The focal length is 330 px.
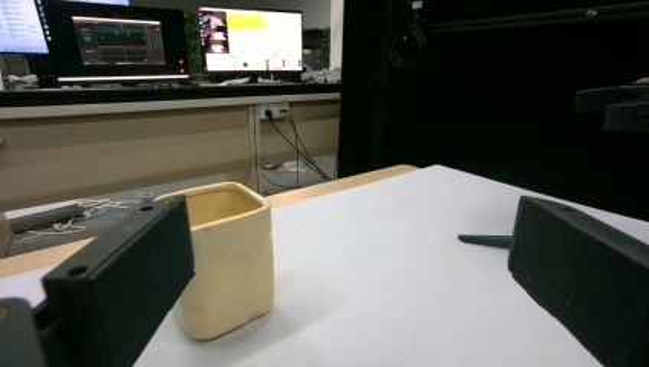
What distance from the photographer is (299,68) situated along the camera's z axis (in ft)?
6.67

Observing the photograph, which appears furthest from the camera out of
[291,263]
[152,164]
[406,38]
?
[152,164]

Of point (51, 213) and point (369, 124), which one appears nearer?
point (369, 124)

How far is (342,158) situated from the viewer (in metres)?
1.64

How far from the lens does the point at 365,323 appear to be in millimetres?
292

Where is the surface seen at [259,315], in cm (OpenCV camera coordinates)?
(-5.6, 11.7, 29.1)

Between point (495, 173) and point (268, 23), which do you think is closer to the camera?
point (495, 173)

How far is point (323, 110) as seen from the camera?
191.5 cm

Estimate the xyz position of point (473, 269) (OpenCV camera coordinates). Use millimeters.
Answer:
(171, 99, 374)

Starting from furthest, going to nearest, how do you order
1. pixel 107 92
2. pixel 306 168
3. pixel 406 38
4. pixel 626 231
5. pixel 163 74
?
pixel 306 168 → pixel 163 74 → pixel 406 38 → pixel 107 92 → pixel 626 231

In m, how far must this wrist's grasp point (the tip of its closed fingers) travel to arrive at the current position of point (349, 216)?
0.40

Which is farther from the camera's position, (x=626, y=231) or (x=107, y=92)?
(x=107, y=92)

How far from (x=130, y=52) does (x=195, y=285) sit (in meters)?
1.80

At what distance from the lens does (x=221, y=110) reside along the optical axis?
5.275 feet

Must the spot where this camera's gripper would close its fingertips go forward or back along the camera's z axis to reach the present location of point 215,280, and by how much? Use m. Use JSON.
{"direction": "forward", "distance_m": 0.135}

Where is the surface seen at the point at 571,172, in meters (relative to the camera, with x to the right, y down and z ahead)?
(0.740, -0.031, 0.977)

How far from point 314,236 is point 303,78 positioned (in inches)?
68.77

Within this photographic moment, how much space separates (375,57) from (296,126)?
0.59 metres

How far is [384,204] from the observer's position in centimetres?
54.9

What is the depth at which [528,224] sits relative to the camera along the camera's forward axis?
0.292 feet

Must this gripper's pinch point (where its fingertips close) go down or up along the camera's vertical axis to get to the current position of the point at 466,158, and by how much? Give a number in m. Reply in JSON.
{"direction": "up", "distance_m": 0.100}

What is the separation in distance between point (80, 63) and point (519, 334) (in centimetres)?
195.6

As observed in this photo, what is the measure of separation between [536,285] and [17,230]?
2340 mm

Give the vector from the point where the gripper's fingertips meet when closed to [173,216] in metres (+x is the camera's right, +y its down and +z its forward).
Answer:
(-0.048, 0.002, -0.030)

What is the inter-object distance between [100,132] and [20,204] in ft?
1.30

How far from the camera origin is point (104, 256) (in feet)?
0.20

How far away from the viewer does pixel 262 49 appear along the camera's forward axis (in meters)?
1.92
